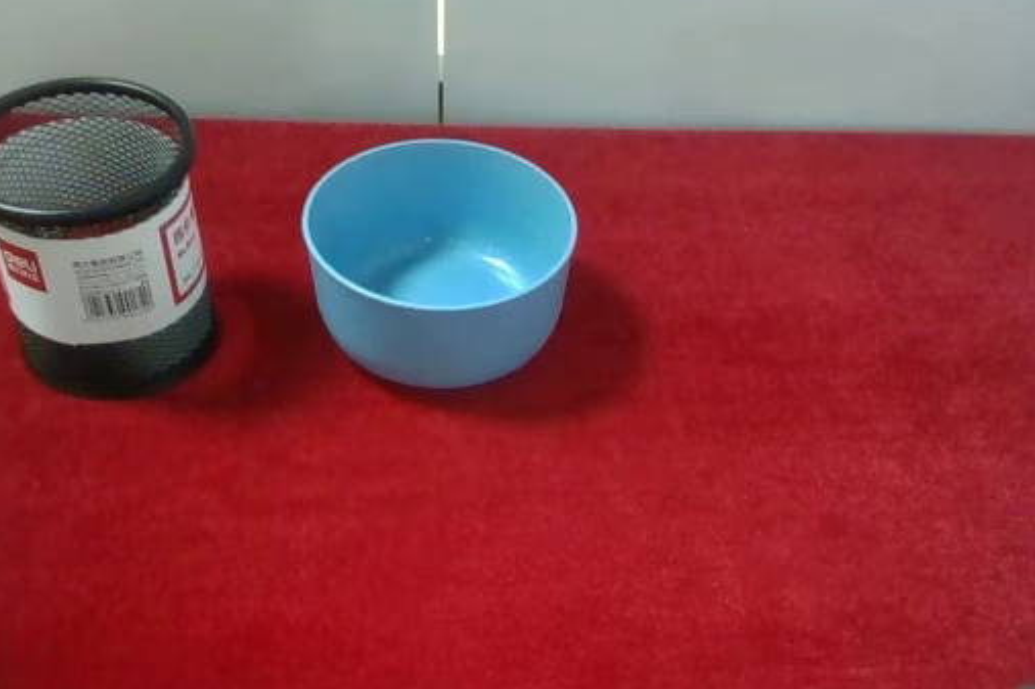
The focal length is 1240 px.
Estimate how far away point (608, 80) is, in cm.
66.4
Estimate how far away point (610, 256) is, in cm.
59.6
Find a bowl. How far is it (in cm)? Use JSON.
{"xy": [440, 260], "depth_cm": 58.1}
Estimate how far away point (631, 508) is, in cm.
49.3
